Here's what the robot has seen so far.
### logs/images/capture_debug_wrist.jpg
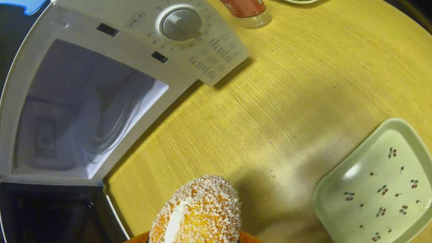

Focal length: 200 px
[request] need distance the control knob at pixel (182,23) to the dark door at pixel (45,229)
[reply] 37.9 cm
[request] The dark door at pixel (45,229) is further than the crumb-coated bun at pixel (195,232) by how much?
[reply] 7.1 cm
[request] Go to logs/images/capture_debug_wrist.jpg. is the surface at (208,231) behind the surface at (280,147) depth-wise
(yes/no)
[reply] no
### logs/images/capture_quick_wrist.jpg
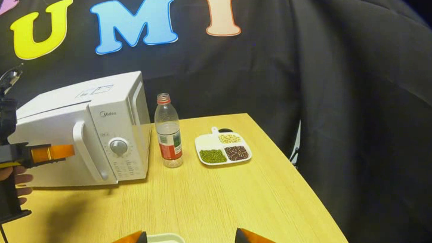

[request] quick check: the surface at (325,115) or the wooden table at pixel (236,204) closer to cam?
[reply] the wooden table at pixel (236,204)
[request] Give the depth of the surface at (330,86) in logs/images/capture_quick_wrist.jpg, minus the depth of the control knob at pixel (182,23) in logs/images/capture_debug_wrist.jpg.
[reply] 51.2 cm
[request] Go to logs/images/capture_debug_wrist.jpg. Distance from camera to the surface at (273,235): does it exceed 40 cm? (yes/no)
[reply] no
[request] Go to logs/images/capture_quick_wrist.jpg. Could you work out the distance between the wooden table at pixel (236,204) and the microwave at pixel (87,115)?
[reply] 39.2 cm
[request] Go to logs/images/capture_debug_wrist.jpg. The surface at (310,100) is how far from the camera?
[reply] 22.0 cm
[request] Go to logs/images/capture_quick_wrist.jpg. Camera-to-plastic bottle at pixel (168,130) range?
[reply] 45.3 cm
